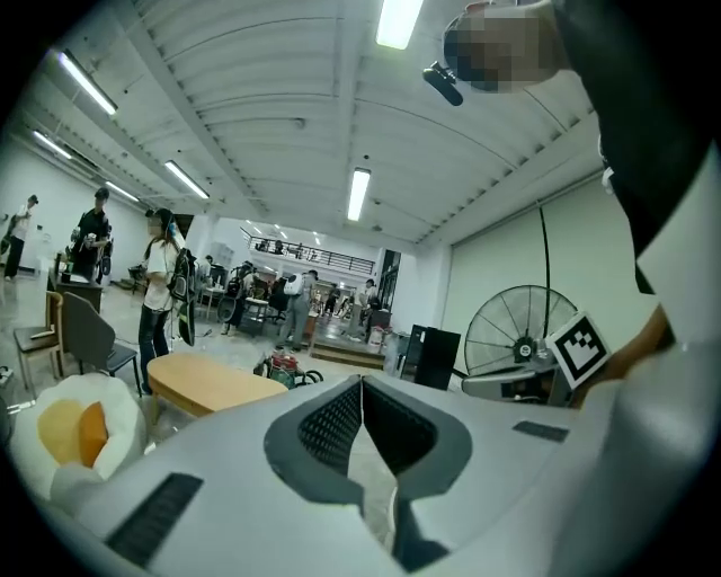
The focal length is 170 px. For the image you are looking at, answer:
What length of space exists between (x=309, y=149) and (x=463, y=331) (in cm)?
340.9

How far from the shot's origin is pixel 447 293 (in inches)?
117.34

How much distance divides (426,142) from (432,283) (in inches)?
96.27

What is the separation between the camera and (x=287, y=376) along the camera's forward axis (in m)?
1.616

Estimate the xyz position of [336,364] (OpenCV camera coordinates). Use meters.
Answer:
(-0.461, 1.409, 3.094)

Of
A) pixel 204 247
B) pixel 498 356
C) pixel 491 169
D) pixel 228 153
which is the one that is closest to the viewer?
pixel 498 356

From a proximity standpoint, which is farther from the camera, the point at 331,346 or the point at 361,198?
the point at 331,346

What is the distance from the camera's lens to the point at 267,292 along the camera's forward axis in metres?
4.477

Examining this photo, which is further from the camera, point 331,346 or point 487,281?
point 331,346

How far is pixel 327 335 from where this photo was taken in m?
4.226

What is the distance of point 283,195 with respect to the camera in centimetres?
300.1

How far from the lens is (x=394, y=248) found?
4213 millimetres

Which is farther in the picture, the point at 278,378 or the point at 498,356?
the point at 278,378

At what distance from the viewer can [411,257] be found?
4.622m

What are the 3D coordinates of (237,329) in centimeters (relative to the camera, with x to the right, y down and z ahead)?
(-287.8, 90.0, 342.4)

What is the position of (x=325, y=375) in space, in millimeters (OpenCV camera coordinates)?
(-551, 1322, 2466)

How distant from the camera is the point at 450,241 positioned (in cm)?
301.2

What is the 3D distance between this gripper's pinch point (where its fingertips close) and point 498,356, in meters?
1.219

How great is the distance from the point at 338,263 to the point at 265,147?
12.437 ft

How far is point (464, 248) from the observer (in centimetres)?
271.9

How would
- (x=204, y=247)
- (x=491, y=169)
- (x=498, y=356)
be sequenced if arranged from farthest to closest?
(x=204, y=247)
(x=491, y=169)
(x=498, y=356)

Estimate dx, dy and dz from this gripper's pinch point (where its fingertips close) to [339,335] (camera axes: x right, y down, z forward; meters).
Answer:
(-0.554, 1.113, 4.279)

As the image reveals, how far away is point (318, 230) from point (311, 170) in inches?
68.75

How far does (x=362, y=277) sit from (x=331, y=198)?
110.69 inches

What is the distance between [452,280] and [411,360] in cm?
188.4

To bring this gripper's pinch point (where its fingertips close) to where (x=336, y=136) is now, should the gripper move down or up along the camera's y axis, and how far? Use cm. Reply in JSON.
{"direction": "up", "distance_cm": 186.7}

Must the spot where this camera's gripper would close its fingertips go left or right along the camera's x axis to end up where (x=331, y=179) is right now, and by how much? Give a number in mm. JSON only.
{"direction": "left", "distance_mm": 462}
